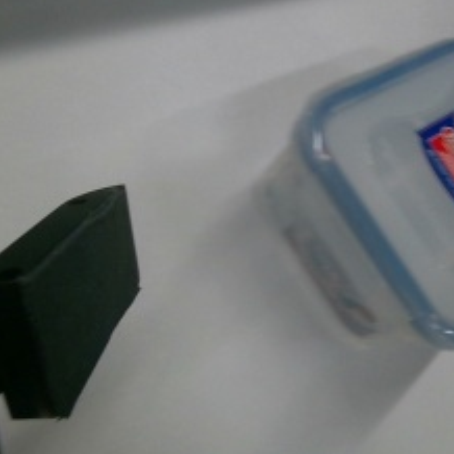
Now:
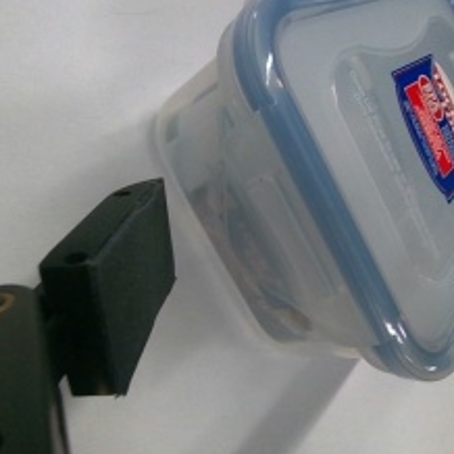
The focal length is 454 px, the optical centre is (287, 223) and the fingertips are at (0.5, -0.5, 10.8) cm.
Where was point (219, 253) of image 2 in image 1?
[308, 271]
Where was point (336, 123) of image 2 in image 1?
[370, 175]
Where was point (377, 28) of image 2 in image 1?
[405, 100]
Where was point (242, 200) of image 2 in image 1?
[315, 232]
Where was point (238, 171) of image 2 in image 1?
[308, 213]
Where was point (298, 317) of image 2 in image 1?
[366, 312]
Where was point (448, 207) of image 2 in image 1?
out of view
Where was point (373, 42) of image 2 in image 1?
[401, 112]
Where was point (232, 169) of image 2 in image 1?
[305, 212]
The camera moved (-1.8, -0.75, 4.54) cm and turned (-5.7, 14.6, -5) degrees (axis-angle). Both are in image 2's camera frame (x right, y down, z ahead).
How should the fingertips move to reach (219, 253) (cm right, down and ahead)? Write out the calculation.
Same point in image 1: (308, 271)
Lens distortion: small
With the camera's turn undone = (308, 271) rotated by (5.7, -14.6, 5) degrees = (189, 223)
Disparity in x = 189 − 219 = -30 px
Pixels from centre = 189 − 287 = -98 px
Depth = (focal length × move right − pixels from centre × move ahead) ÷ disparity = (454 × (-1.8) − (-98) × 4.54) ÷ (-30) = (-817.2 − (-444.92)) ÷ (-30) = -372.28 ÷ (-30) = 12.4 cm
Right of the camera = (x − centre x) × depth ÷ focal length = (219 − 287) × 12.4 ÷ 454 = -1.9 cm
Down from the camera = (y − centre y) × depth ÷ focal length = (253 − 223) × 12.4 ÷ 454 = 0.8 cm
From the fingertips = (right, down, depth) − fingertips = (-1.9, 0.8, 12.4) − (0.5, -0.5, 10.8) = (-2.4, 1.3, 1.6) cm
Between the fingers? maybe
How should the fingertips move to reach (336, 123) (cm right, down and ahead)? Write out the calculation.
Same point in image 1: (370, 175)
Lens distortion: small
With the camera's turn undone = (370, 175) rotated by (5.7, -14.6, 5) degrees = (260, 132)
Disparity in x = 260 − 336 = -76 px
Pixels from centre = 260 − 287 = -27 px
Depth = (focal length × move right − pixels from centre × move ahead) ÷ disparity = (454 × (-1.8) − (-27) × 4.54) ÷ (-76) = (-817.2 − (-122.58)) ÷ (-76) = -694.62 ÷ (-76) = 9.1 cm
Right of the camera = (x − centre x) × depth ÷ focal length = (336 − 287) × 9.1 ÷ 454 = 1.0 cm
Down from the camera = (y − centre y) × depth ÷ focal length = (123 − 223) × 9.1 ÷ 454 = -2.0 cm
From the fingertips = (right, down, depth) − fingertips = (1.0, -2.0, 9.1) − (0.5, -0.5, 10.8) = (0.5, -1.5, -1.7) cm
Between the fingers? no
